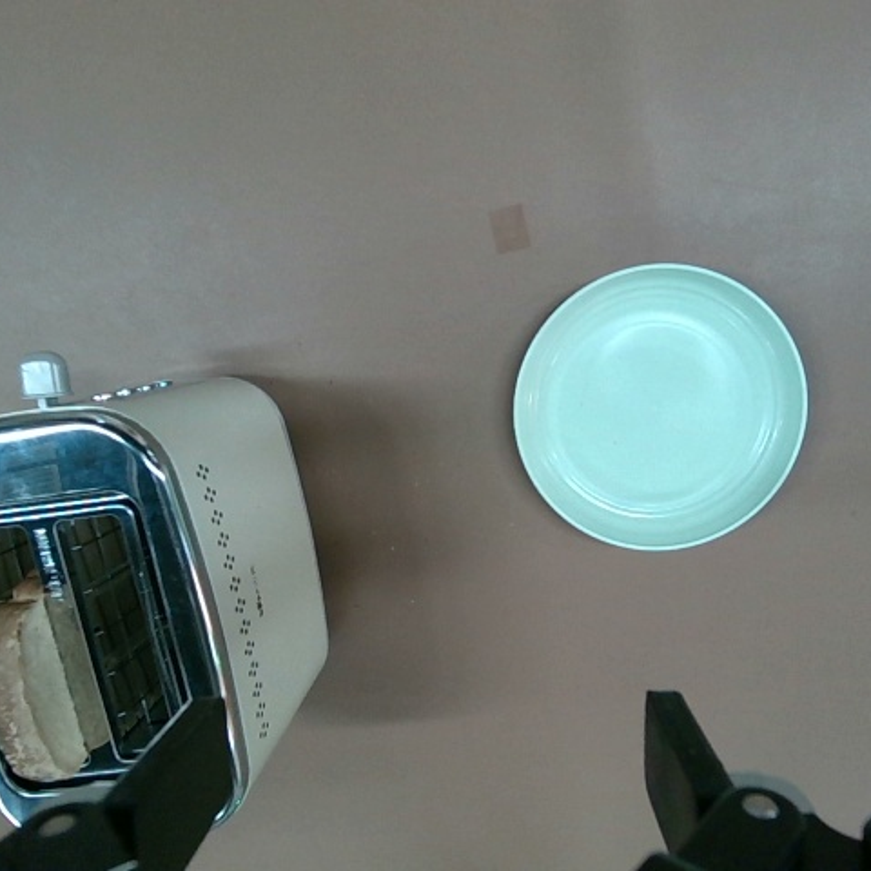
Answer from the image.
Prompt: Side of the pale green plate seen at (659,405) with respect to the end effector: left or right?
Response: right

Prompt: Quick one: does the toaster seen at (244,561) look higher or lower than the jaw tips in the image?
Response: Higher.

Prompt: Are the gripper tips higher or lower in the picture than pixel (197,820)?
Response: Higher.

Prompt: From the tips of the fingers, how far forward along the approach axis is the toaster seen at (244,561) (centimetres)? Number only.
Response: 24.1

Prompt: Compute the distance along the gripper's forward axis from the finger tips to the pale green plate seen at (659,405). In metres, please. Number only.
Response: 0.341

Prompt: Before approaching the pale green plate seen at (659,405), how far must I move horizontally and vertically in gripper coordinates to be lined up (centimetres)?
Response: right by 13.2 and up by 5.9

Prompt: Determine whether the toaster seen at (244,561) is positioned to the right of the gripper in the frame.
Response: No.

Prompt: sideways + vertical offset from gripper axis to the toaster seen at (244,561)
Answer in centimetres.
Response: left by 13.1 and down by 2.8

